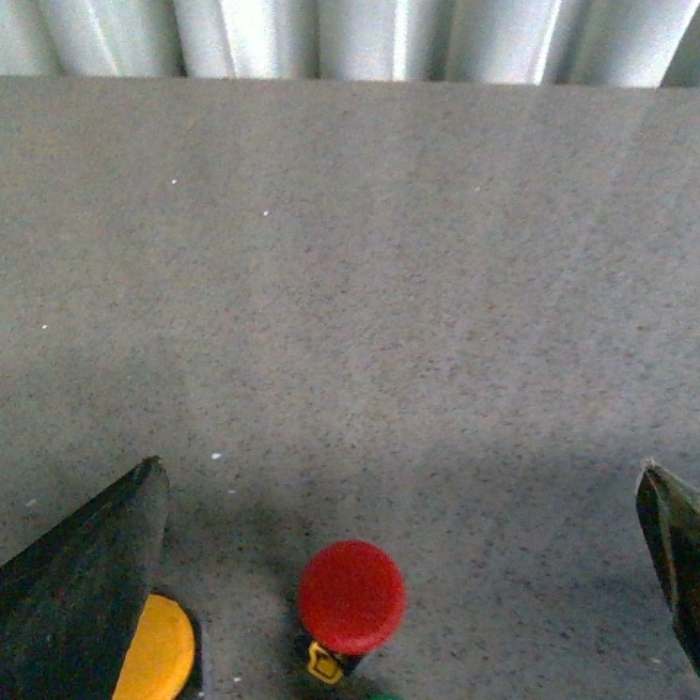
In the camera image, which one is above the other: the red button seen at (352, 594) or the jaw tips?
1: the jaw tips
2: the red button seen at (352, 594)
1
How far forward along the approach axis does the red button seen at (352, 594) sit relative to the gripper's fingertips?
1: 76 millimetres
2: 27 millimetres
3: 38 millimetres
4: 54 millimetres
4
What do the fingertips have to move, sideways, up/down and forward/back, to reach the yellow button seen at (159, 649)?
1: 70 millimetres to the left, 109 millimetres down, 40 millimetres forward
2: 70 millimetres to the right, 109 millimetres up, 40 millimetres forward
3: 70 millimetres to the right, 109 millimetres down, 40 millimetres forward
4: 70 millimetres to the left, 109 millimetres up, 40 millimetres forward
1
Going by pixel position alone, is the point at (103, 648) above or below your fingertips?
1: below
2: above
1
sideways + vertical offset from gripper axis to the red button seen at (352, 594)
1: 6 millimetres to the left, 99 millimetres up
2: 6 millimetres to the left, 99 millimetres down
2
